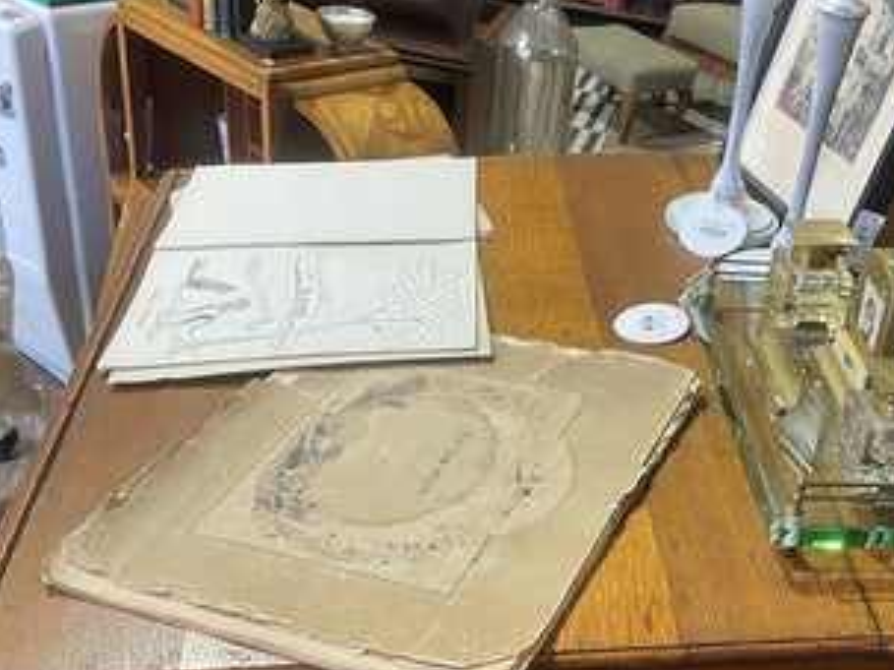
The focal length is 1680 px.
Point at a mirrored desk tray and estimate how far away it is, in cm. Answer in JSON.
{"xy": [815, 461], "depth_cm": 97.4}
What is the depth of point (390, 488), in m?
0.954
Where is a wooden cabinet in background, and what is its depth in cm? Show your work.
Pixel: (246, 98)
Edges: (98, 87), (444, 119)
Apparent span = sqrt((444 - 98)^2 + (119 - 87)^2) = 347 px
Physical span: about 48.1 cm
Distance = focal length * physical span / apparent span = 1680 * 48.1 / 347 = 232.9 cm
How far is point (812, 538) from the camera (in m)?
0.948
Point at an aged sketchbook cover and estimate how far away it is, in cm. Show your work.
Pixel: (387, 515)
Edges: (57, 585), (671, 438)
Apparent span = sqrt((671 - 57)^2 + (585 - 438)^2) = 631 px
Physical span: about 35.2 cm
Distance = focal length * physical span / apparent span = 1680 * 35.2 / 631 = 93.7 cm
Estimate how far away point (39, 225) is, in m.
2.711
